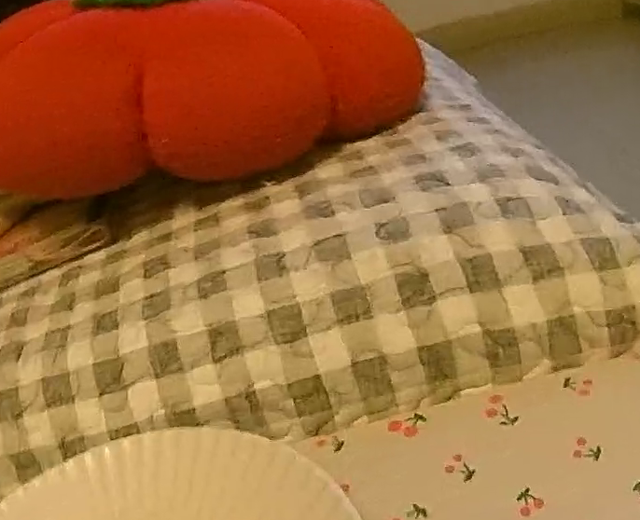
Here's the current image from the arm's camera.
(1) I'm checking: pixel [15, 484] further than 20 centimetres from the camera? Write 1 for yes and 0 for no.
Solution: 1
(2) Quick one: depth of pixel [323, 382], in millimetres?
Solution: 312 millimetres from the camera.
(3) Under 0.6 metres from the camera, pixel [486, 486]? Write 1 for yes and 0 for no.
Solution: 1
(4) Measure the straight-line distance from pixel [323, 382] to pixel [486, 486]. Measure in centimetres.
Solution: Somewhere around 9.0 centimetres.
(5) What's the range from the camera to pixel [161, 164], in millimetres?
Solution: That's 398 millimetres.
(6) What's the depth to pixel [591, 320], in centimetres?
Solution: 30.3 centimetres or so.
